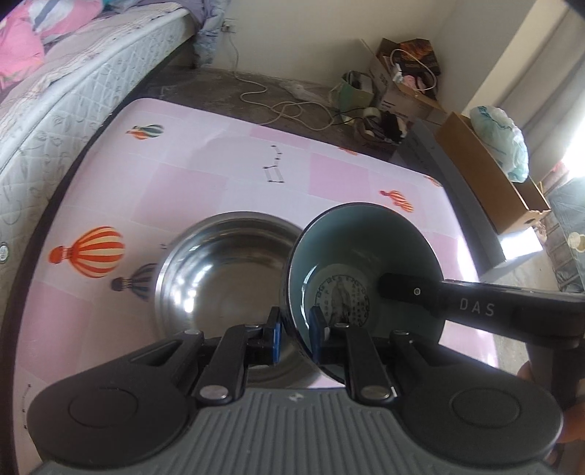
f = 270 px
Can you measure the surface at (181,99) to the surface at (477,97) in inches? A rough figure will do. Format: JSON -> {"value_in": 56}
Camera distance of the surface at (477,97) in inches? A rough figure will do. Format: JSON -> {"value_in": 35}
Estimate the real-world distance between the surface at (385,74) and the surface at (329,25). In inches, please. A rough figure will do. Format: JSON -> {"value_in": 17}
How far away from the viewer does the surface at (402,106) sit in inches? A rough figure will do. Format: JSON -> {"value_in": 47}
closer one? the surface at (181,99) / the surface at (244,67)
Format: JSON -> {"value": "surface at (181,99)"}
Distance to the surface at (385,74) exceeds distance to the surface at (471,182) by how much in inches? A rough figure will do. Format: JSON -> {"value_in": 20}
camera to the surface at (329,25) distance pls
In inches, please. A rough figure will do. Format: JSON -> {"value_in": 45}
